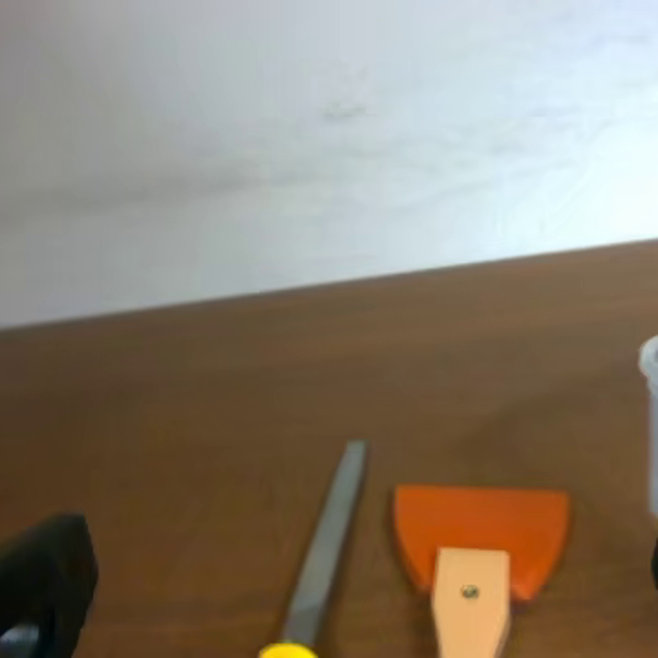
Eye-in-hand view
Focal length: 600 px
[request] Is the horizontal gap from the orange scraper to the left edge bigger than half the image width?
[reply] yes
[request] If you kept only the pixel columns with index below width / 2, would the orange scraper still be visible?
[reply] no
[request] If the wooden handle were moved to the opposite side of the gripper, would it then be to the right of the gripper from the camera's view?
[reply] no
